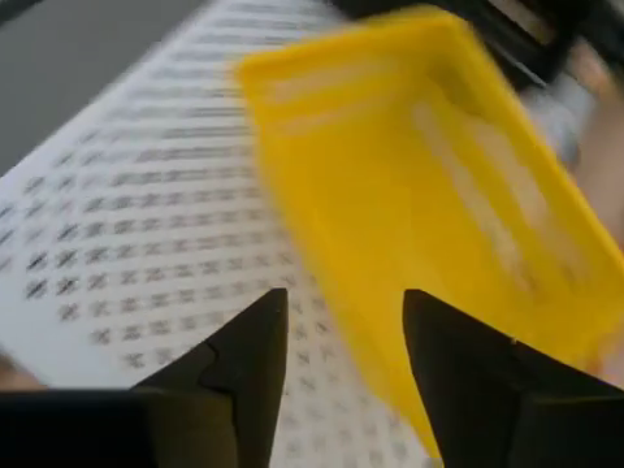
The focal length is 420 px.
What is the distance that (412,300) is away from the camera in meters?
0.10

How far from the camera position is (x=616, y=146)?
476 millimetres

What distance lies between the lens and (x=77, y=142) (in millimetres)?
229

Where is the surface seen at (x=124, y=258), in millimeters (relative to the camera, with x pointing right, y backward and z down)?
(-94, -209, 12)

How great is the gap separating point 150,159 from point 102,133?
31 millimetres

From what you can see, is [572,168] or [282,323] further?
[572,168]

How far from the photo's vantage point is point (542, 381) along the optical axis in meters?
0.06

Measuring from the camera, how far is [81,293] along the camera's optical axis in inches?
7.78

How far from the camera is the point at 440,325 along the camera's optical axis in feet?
0.27

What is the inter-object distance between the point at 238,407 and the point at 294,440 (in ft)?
0.52

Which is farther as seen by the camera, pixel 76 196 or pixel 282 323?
pixel 76 196

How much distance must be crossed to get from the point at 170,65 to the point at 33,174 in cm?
10.3

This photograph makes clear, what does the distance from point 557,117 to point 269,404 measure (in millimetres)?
506

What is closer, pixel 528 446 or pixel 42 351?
pixel 528 446

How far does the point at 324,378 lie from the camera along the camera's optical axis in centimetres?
21.6

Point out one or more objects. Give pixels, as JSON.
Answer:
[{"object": "yellow basket", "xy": [437, 195]}]

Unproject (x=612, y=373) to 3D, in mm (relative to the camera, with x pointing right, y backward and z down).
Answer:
(270, -373, 125)

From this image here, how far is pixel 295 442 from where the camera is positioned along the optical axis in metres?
0.20
